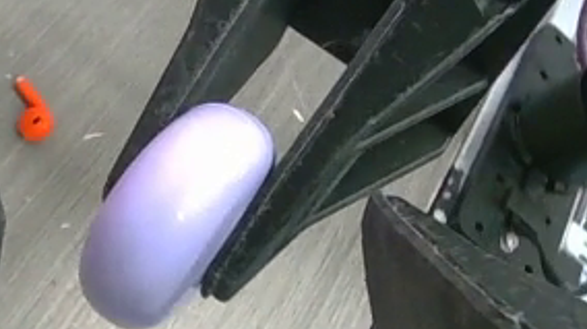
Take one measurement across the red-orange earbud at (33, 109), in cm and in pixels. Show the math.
Actual span ≈ 2.7 cm
Edge pixels: (33, 87), (35, 141)
Span in the image = sqrt((35 - 33)^2 + (141 - 87)^2) = 54 px
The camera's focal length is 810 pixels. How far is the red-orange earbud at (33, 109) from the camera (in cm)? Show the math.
Distance from the camera = focal length * actual span / span in the image = 810 * 2.7 / 54 = 40.5 cm
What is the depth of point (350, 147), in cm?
15.7
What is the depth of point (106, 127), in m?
0.408
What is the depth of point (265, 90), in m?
0.458
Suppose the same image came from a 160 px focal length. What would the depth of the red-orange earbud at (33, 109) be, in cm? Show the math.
Distance from the camera = focal length * actual span / span in the image = 160 * 2.7 / 54 = 8.0 cm
